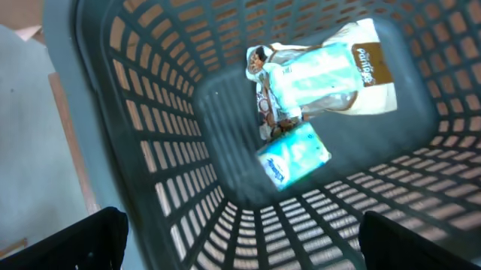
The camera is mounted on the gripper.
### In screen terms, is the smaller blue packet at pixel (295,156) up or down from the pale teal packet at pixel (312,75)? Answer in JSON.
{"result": "down"}

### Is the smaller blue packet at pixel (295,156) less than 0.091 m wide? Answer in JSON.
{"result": true}

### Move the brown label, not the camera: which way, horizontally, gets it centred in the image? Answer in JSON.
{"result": "left"}

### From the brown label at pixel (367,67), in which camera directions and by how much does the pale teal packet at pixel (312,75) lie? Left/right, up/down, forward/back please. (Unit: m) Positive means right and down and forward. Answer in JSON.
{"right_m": -0.093, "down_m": 0.019, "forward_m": -0.028}

